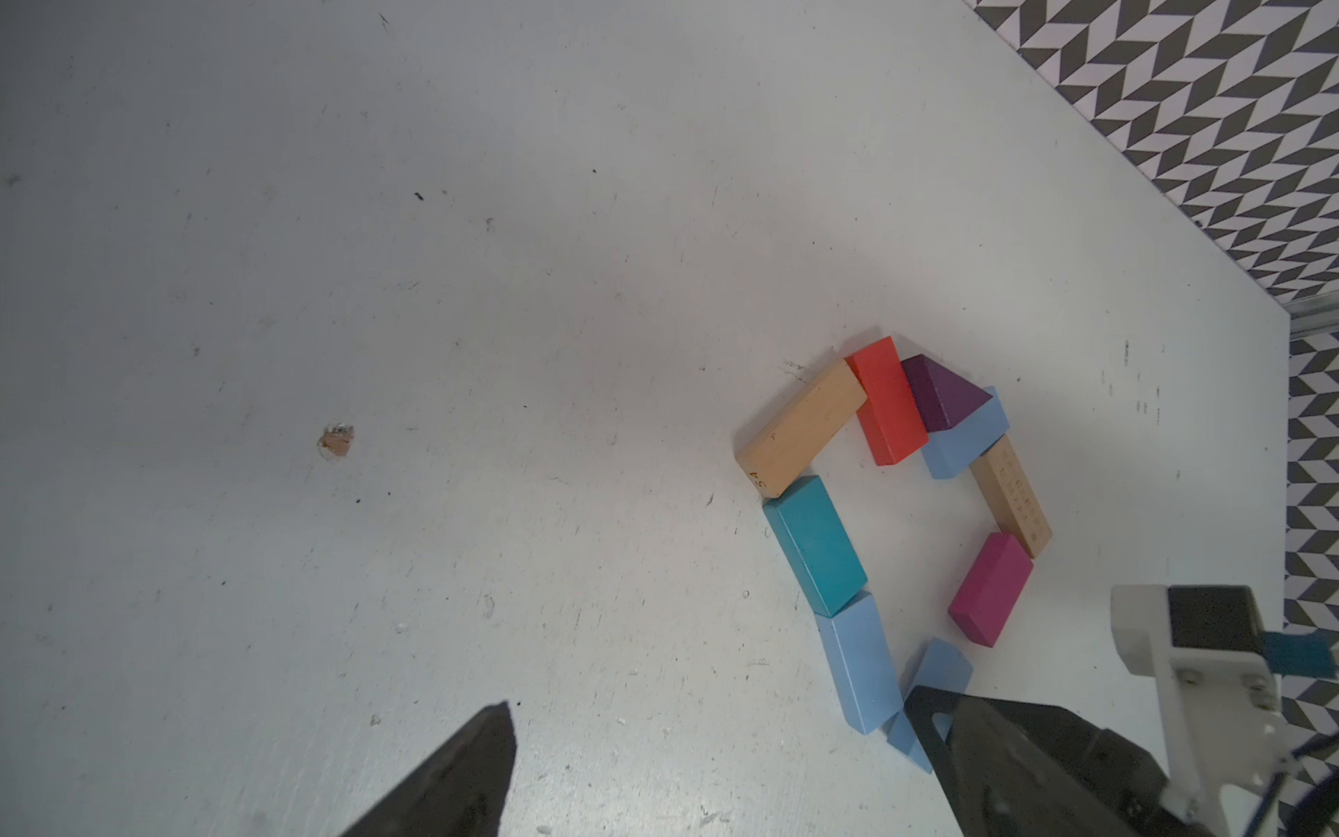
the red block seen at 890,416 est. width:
33 millimeters.
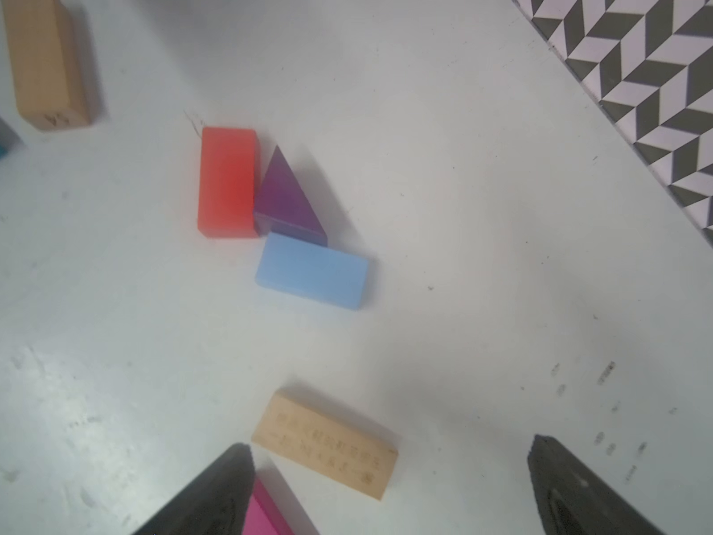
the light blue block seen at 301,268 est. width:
29 millimeters.
